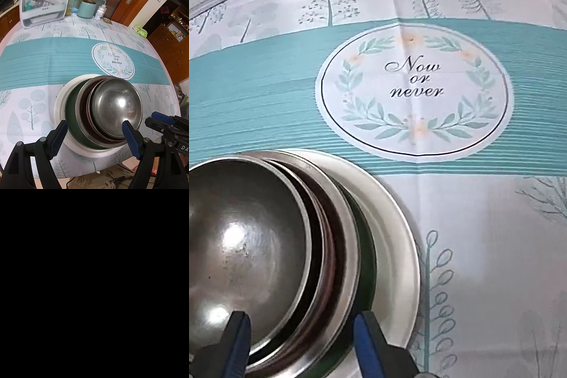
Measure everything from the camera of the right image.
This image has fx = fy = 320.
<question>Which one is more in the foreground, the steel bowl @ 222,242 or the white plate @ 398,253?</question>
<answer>the steel bowl</answer>
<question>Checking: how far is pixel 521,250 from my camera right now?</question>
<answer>roughly 0.229 metres</answer>
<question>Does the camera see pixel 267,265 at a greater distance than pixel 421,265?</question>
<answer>nope</answer>
